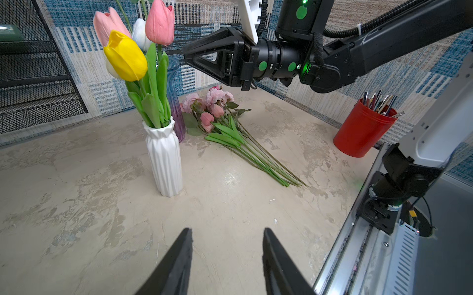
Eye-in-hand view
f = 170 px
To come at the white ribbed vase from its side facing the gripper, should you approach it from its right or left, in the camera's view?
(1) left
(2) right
2
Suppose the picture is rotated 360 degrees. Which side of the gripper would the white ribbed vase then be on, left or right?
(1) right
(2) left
2
